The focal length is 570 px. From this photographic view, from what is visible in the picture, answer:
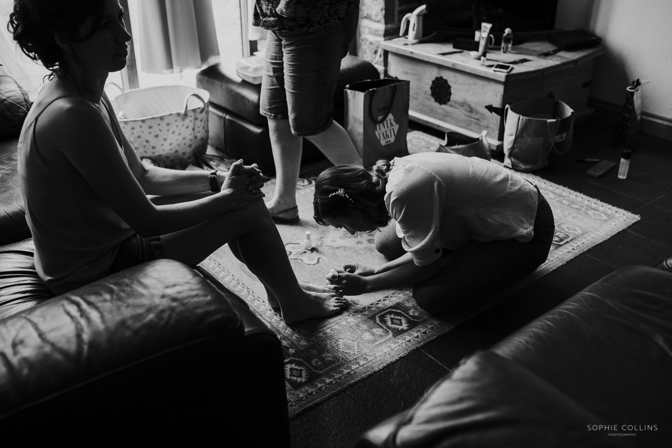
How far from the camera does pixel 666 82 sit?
303cm

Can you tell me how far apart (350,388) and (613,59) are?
266 centimetres

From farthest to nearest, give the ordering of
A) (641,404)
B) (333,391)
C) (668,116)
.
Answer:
(668,116) > (333,391) > (641,404)

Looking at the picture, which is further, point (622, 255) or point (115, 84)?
point (115, 84)

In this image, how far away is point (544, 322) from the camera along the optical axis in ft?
3.65

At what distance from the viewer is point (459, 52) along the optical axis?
3.04 metres

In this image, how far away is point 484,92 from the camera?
285 cm

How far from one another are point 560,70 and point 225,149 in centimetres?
179

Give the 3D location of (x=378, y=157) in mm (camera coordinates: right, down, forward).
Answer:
(202, -316, 2691)

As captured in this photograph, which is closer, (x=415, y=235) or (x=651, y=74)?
(x=415, y=235)

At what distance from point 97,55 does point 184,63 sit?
6.13ft

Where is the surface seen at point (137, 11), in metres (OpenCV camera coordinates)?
(-0.98, -1.05, 2.82)

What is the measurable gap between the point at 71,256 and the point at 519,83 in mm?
2255

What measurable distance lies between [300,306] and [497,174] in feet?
2.33

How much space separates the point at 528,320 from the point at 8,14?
260cm

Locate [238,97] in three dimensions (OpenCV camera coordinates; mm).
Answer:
(-465, -601, 2717)

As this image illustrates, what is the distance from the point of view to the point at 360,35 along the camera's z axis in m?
3.55

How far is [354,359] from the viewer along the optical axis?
1605 millimetres

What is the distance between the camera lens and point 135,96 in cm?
276

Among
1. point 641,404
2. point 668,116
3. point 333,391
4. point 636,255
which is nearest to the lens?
point 641,404

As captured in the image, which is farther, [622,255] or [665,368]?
[622,255]

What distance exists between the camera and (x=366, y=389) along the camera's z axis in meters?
1.50

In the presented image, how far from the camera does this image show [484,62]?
9.40 ft
